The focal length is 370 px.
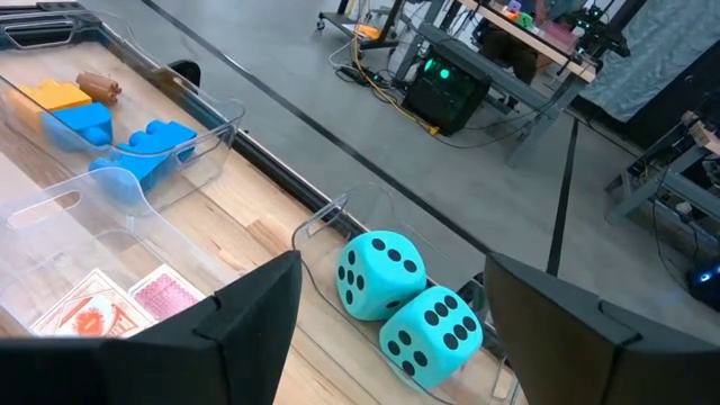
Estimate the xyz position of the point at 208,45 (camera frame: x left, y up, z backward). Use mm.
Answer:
(1024, 1073, -2473)

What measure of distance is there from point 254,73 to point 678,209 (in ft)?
11.41

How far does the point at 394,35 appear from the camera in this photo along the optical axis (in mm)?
3586

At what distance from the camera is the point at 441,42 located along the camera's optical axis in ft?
9.02

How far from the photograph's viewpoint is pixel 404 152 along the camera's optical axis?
250.0cm

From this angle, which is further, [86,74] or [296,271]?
[86,74]

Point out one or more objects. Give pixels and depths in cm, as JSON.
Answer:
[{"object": "dice", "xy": [407, 295], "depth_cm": 40.5}]

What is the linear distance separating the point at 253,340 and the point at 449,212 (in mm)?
2214

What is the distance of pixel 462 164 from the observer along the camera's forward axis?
106.15 inches

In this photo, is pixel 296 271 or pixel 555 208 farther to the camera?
pixel 555 208

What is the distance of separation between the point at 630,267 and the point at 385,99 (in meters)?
2.19

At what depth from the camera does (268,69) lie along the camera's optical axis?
8.417ft

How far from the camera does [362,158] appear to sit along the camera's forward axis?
225.1 centimetres

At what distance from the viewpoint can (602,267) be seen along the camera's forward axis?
8.062 ft

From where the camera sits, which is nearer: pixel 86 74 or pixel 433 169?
pixel 86 74

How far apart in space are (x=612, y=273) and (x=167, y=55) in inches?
126.03

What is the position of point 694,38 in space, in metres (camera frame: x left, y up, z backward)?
(-3.961, 1.946, -4.306)

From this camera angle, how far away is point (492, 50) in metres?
2.83
